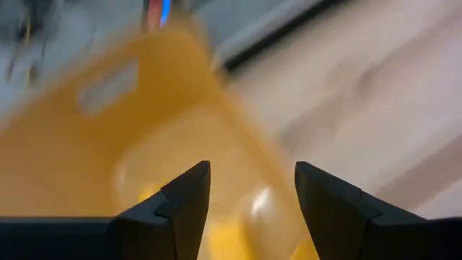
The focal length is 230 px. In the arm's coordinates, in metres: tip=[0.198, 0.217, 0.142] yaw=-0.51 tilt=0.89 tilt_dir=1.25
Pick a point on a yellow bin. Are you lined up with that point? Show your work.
Yellow bin: pixel (94, 144)
Spot straight below the gripper: (275, 219)
Error right in the image ≈ -0.182 m
Error up in the image ≈ 0.075 m
Image right, in the arm's axes = (cos(yaw), sin(yaw)) = (cos(-0.51), sin(-0.51)) = (0.873, -0.488)
Image up, in the arm's axes = (-sin(yaw), cos(yaw)) = (0.488, 0.873)
Move = error right × image right + error up × image up = -0.182 × (0.873, -0.488) + 0.075 × (0.488, 0.873) = (-0.122, 0.154) m
Target = tip + move = (0.198, 0.217) + (-0.122, 0.154) = (0.076, 0.371) m
Length of the move = √((-0.122)² + 0.154²) = 0.196 m
Lined up (within 0.02 m)? 0.196 ≥ 0.02, so no
